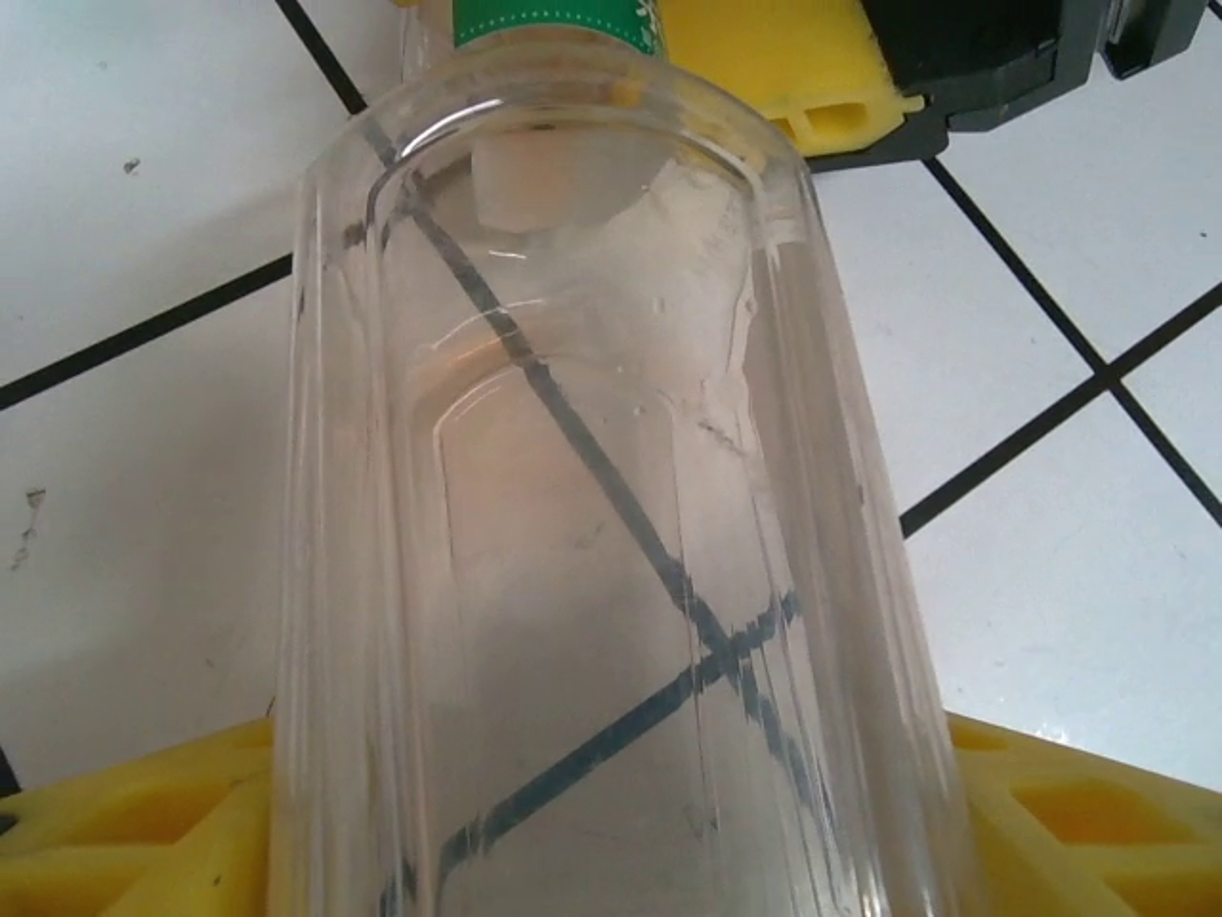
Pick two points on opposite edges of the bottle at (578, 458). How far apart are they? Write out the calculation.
True size ≈ 10.2 cm
Edge pixels: (291, 458), (879, 458)
Size in the image = 879 - 291 = 588 px
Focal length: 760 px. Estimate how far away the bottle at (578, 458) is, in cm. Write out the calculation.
Depth = focal length × true size / size in the image = 760 × 10.2 / 588 = 13.2 cm
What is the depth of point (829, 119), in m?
0.128
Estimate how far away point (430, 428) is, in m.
0.131
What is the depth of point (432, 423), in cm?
13.1
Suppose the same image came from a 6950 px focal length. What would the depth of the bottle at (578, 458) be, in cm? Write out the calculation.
Depth = focal length × true size / size in the image = 6950 × 10.2 / 588 = 120.6 cm
